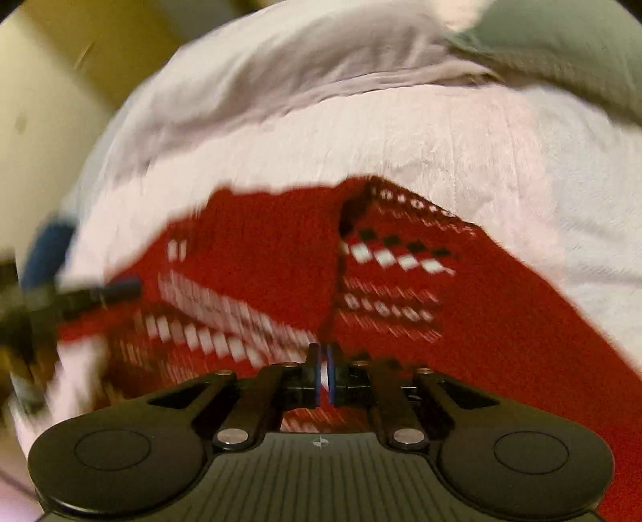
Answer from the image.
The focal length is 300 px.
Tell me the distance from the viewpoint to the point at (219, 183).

Around 37.1 cm

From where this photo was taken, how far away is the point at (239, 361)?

Around 24.0 cm

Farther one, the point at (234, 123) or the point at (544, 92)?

The point at (234, 123)

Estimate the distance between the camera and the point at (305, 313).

Around 23.2 cm

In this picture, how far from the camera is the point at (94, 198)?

Around 55.3 cm

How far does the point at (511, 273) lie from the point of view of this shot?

Around 18.8 cm

